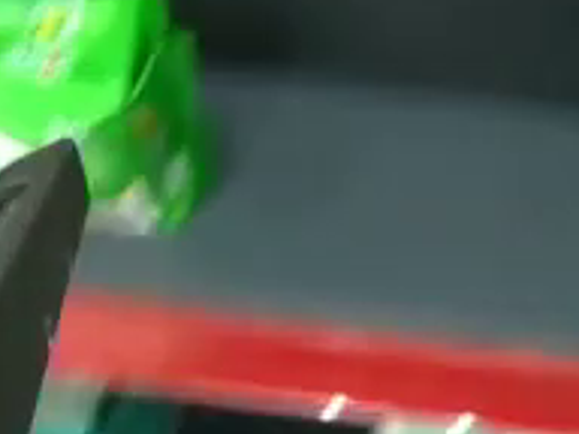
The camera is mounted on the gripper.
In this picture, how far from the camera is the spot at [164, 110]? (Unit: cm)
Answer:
38.4
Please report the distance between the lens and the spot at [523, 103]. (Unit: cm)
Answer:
47.0
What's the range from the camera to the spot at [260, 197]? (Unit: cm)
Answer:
44.4
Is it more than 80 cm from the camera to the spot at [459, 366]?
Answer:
Nope.
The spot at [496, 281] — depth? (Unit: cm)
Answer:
40.7
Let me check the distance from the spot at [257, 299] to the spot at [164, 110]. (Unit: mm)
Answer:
86
